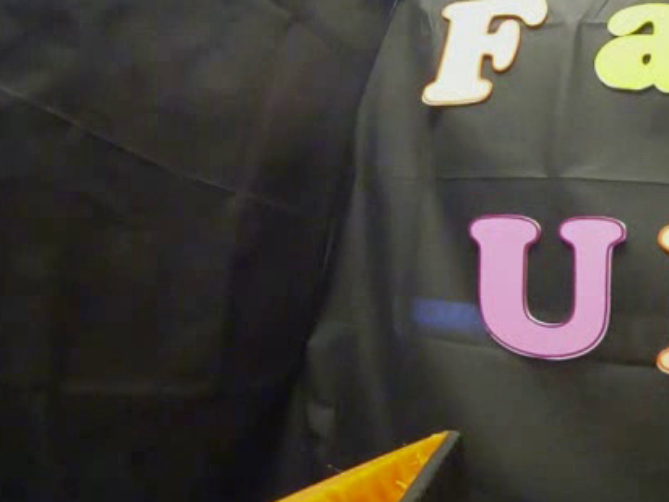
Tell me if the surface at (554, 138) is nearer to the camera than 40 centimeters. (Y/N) N.
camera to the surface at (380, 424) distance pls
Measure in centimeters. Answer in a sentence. The surface at (380, 424) lies at roughly 105.6 centimeters from the camera.
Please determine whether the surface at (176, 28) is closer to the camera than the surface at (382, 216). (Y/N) Y.
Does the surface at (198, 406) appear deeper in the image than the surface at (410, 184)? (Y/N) N.
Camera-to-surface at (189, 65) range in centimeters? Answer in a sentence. From the lens, the surface at (189, 65) is about 79.1 centimeters away.
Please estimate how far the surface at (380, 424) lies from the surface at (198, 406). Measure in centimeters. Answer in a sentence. The actual distance between the surface at (380, 424) and the surface at (198, 406) is close to 40.2 centimeters.
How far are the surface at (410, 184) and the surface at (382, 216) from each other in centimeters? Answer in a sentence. Going straight from the surface at (410, 184) to the surface at (382, 216) covers 10.4 centimeters.
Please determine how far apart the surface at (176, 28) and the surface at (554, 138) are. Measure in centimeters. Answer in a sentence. The surface at (176, 28) and the surface at (554, 138) are 73.5 centimeters apart.
